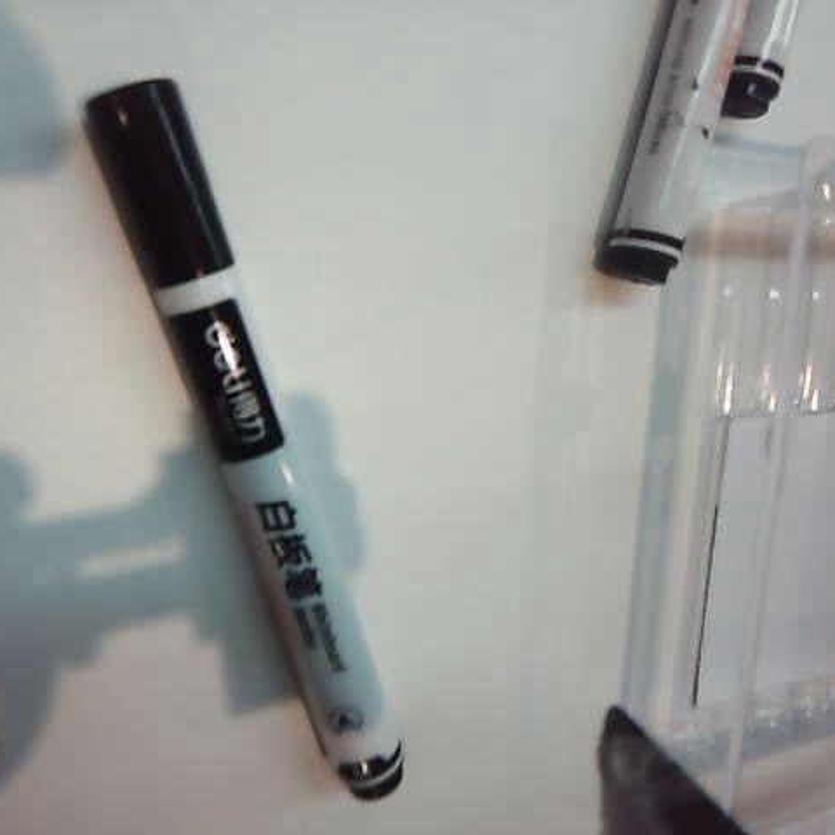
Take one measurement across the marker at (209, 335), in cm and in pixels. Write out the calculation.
Actual size: about 14.6 cm
Edges: (124, 87), (367, 796)
Size in the image = sqrt((367 - 124)^2 + (796 - 87)^2) = 749 px
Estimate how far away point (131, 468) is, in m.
0.148
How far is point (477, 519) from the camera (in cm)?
18.3
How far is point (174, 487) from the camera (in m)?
0.152
